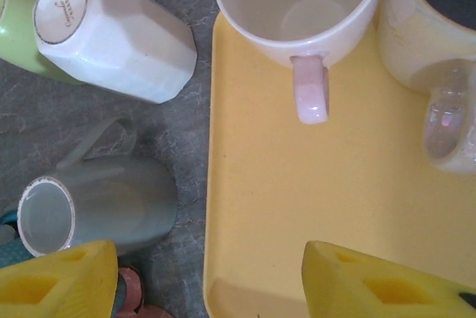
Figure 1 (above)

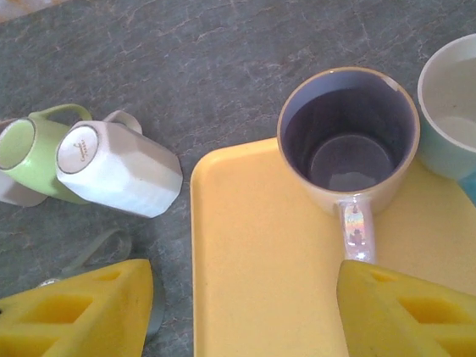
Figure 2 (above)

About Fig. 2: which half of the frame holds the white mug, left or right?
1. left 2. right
1. left
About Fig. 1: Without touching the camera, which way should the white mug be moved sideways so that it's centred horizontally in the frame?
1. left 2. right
2. right
